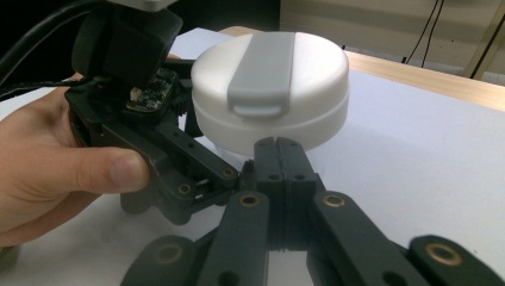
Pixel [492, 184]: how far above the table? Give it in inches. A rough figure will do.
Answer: 0
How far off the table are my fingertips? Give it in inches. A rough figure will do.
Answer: 3
